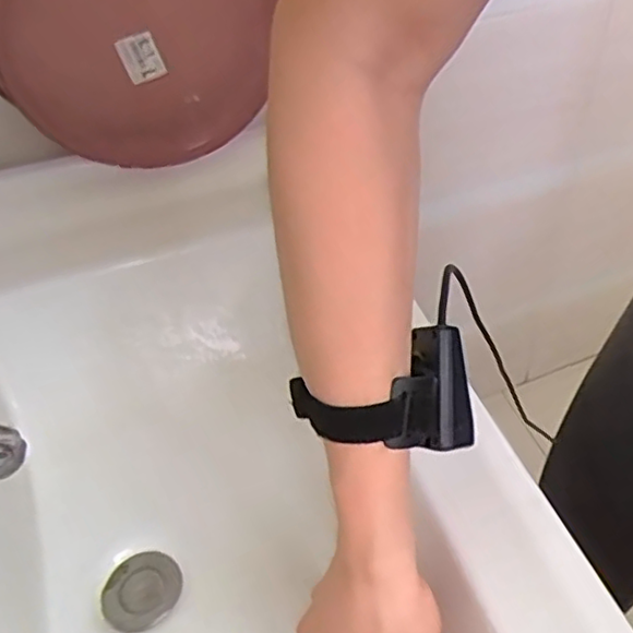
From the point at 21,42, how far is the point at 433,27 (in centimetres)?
44.3

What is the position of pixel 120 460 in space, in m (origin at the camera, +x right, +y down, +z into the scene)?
(-0.169, 0.124, 0.635)

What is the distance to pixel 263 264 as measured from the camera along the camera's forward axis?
0.681 m

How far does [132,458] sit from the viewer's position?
0.638 m

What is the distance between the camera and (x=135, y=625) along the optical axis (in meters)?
0.551

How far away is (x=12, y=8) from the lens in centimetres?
56.4

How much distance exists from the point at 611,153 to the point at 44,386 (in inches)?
35.38

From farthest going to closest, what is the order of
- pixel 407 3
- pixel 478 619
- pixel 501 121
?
pixel 501 121, pixel 478 619, pixel 407 3

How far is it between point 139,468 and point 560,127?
0.752 m

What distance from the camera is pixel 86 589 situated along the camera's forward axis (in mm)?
588

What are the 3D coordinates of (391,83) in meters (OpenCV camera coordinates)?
(0.032, -0.098, 0.285)

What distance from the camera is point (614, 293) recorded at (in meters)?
1.317

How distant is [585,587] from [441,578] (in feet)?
0.270

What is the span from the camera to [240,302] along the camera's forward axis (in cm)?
67.6

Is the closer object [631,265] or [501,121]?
[501,121]

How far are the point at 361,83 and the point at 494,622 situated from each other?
0.308 meters

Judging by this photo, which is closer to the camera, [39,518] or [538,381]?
[39,518]

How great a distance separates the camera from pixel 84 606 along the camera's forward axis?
58.2 cm

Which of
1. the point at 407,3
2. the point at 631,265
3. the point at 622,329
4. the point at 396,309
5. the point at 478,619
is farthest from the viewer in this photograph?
the point at 631,265

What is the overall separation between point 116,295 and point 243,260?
11.9 centimetres

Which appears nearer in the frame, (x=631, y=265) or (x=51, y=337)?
(x=51, y=337)

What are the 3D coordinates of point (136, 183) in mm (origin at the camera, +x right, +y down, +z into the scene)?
(-169, -128, 674)

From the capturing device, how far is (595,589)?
0.393 m
